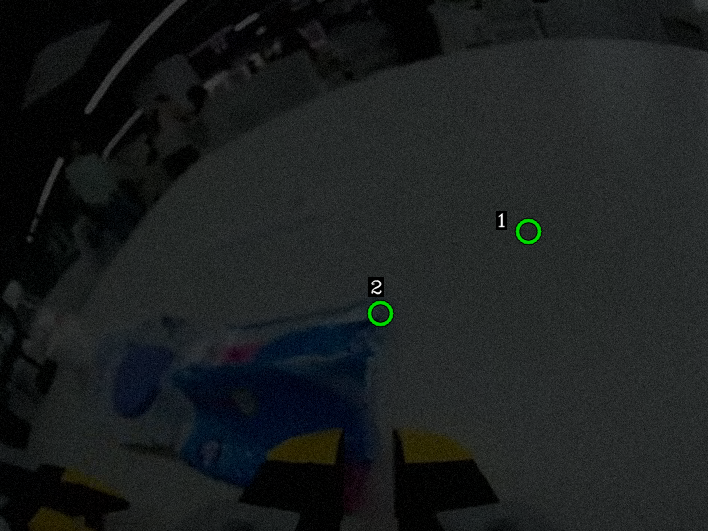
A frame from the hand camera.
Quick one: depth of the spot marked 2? 17 centimeters from the camera.
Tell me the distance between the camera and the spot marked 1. The spot marked 1 sits about 17 centimeters away.
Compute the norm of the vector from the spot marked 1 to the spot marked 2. Estimated: 10 centimeters.
